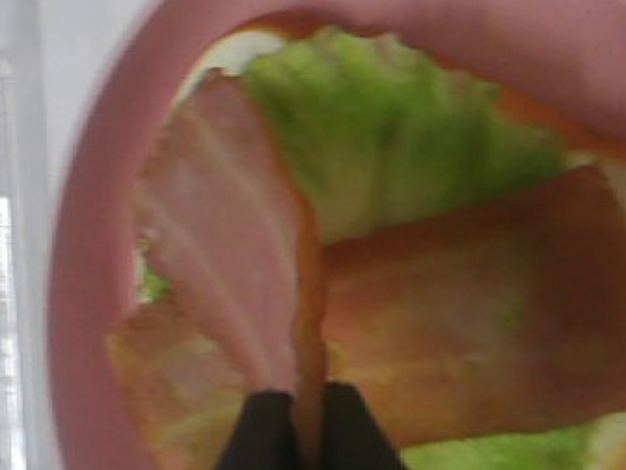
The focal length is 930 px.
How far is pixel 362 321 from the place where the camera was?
18.4 cm

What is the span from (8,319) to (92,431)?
7.6cm

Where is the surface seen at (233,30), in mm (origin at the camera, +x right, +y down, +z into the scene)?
(-18, -47, 211)

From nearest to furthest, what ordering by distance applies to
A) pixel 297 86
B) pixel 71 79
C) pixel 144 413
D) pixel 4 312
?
pixel 297 86 → pixel 144 413 → pixel 71 79 → pixel 4 312

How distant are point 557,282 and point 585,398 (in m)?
0.02

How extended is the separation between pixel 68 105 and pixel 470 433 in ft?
0.55

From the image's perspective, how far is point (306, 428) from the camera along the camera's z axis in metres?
0.11

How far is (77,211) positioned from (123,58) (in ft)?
0.14

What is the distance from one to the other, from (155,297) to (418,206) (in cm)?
7.6

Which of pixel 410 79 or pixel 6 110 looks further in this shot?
pixel 6 110

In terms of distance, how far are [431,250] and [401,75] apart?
3.4 centimetres

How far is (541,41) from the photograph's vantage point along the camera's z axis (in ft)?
0.60

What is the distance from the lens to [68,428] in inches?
9.66

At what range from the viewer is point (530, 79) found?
187 millimetres

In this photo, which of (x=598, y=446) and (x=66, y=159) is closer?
(x=598, y=446)

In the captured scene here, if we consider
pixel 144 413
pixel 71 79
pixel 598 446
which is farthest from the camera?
pixel 71 79

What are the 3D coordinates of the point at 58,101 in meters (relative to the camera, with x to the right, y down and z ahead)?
(-0.078, -0.041, 0.285)

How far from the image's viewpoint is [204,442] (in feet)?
0.70

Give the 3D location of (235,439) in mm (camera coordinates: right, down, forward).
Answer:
(-9, 23, 103)

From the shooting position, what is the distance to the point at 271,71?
7.62 inches

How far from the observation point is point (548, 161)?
0.16 meters

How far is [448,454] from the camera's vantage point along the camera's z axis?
0.594 feet

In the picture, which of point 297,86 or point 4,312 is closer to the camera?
point 297,86
